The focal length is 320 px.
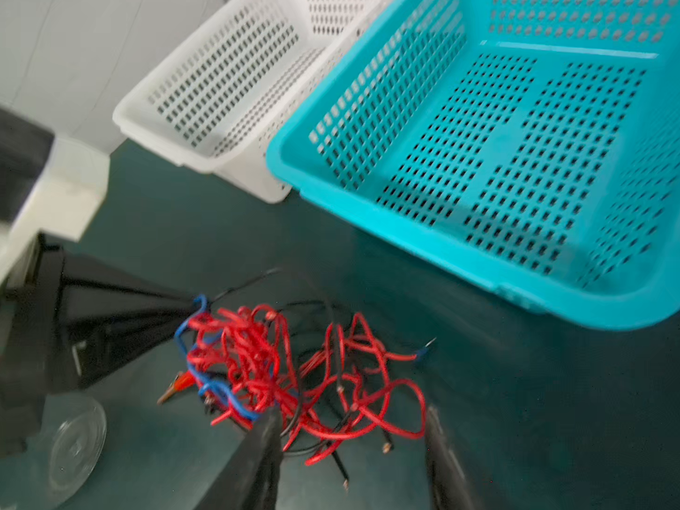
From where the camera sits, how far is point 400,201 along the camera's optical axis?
1.030 ft

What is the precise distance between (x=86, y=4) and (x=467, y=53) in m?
0.608

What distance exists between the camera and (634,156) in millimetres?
241

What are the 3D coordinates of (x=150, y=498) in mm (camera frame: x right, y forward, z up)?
(-151, 265, -182)

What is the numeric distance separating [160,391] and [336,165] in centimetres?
26.1

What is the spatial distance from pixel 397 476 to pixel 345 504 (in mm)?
39

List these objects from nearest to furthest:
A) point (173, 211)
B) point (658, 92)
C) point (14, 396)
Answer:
1. point (14, 396)
2. point (658, 92)
3. point (173, 211)

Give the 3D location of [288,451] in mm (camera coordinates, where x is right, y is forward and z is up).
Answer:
(-37, 241, -137)

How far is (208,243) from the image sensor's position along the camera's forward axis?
0.385 meters

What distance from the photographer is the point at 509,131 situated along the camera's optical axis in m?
0.308

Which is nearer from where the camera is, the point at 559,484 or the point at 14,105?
the point at 559,484

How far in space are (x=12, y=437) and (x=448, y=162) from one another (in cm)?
35.1

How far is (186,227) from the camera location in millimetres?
412

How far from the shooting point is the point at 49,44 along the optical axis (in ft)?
1.658

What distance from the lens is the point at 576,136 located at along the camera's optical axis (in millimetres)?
282

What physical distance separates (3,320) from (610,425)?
32.3 cm

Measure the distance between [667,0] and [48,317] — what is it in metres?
0.502

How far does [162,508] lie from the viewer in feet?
0.846

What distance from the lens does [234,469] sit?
71mm

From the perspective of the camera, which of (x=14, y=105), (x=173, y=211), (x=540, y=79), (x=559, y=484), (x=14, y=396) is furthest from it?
(x=14, y=105)

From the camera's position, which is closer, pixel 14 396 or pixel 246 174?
pixel 14 396

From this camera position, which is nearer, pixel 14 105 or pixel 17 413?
pixel 17 413

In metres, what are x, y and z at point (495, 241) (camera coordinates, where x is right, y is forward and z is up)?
(0.132, 0.261, 0.011)
